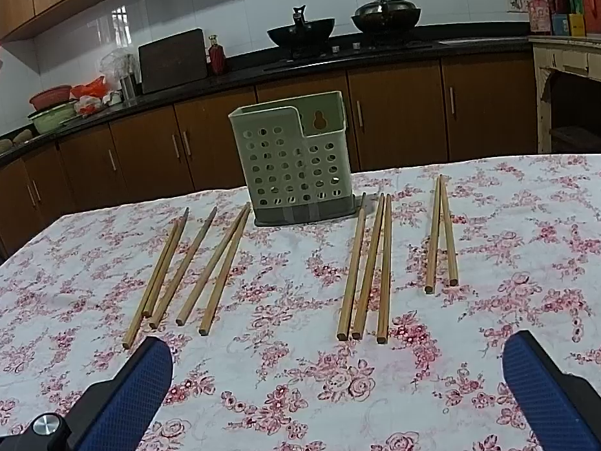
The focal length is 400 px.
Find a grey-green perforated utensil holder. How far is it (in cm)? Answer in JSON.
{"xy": [291, 143], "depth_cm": 44.7}
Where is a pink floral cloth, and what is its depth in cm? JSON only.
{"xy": [291, 446], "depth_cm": 21.1}
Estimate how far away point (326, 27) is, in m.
1.654
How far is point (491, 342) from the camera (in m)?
0.263
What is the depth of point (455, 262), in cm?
35.6
